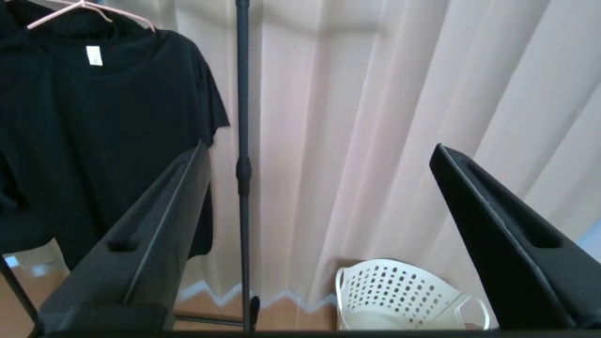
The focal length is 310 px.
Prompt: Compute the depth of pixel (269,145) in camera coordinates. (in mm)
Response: 842

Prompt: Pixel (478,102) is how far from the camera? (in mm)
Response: 702

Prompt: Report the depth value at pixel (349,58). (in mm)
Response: 658

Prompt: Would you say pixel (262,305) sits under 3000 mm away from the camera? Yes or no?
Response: Yes

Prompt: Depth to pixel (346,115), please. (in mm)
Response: 771

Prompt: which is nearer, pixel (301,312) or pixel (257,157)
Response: pixel (257,157)

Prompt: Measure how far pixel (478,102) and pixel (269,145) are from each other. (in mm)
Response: 531

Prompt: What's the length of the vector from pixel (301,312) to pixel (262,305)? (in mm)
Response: 162

